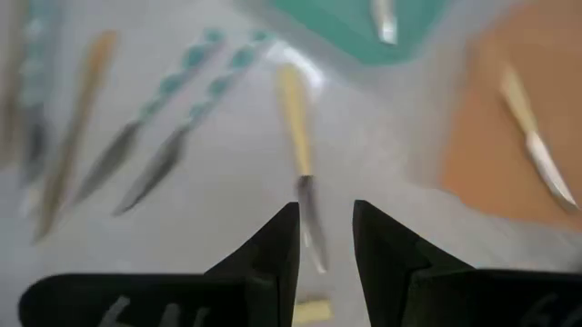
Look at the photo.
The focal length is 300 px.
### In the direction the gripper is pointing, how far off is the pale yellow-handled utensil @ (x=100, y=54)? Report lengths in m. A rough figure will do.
about 0.21 m

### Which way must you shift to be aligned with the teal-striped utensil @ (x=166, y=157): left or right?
left

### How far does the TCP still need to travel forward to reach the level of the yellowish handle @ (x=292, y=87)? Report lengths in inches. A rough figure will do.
about 8 in

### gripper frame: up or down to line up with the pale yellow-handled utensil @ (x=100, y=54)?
up

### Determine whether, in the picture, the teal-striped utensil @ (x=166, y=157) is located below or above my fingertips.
above

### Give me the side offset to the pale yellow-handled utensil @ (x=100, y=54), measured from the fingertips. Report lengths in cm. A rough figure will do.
left: 20 cm

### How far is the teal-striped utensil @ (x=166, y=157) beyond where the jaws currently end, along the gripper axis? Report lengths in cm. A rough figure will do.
about 19 cm

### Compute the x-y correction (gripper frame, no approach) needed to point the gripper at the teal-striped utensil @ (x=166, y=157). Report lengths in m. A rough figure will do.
left: 0.14 m, then down: 0.04 m

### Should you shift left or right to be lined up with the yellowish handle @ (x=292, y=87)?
left

